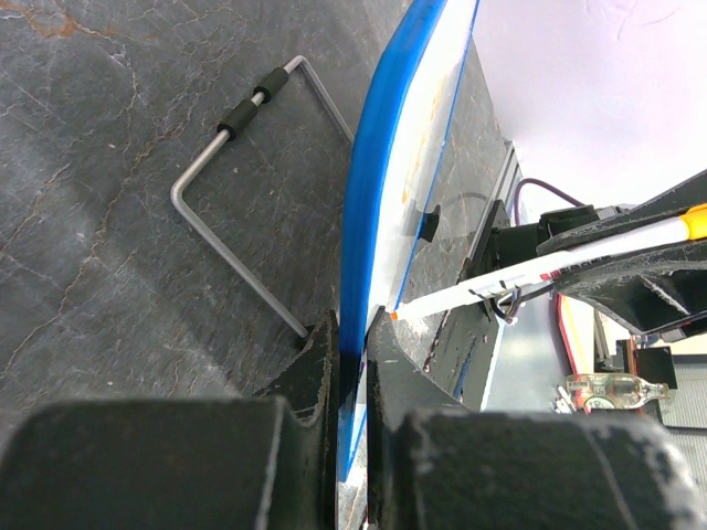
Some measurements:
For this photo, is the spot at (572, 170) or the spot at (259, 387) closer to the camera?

the spot at (259, 387)

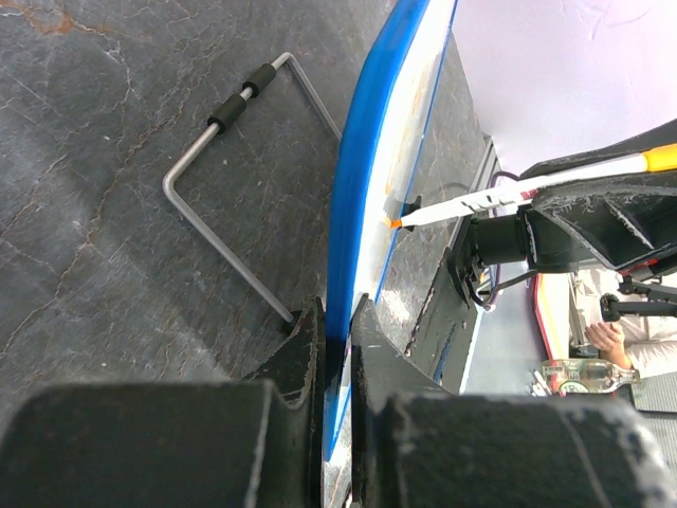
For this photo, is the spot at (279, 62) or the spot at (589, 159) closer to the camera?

the spot at (589, 159)

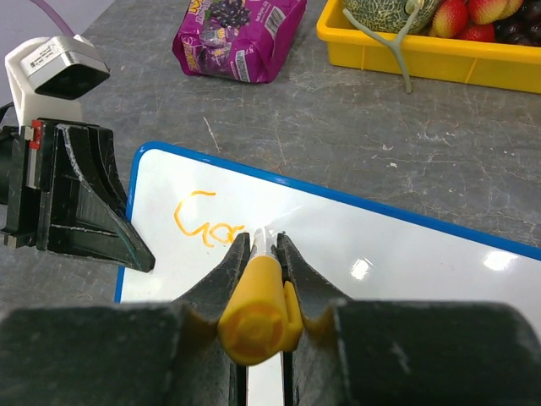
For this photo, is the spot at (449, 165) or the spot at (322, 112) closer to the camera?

the spot at (449, 165)

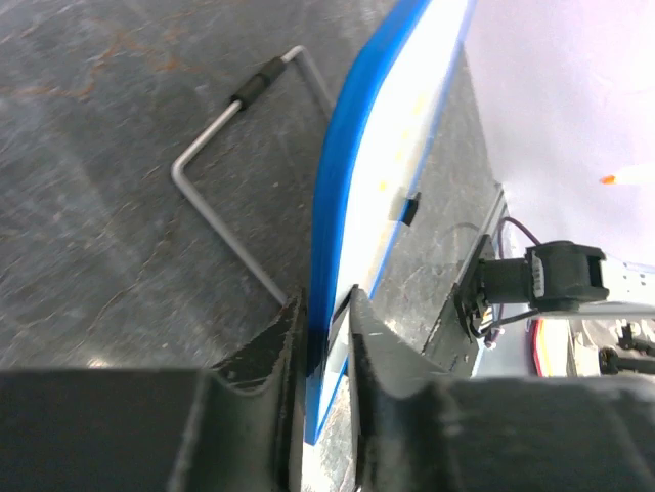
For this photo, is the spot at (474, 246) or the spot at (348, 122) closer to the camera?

the spot at (348, 122)

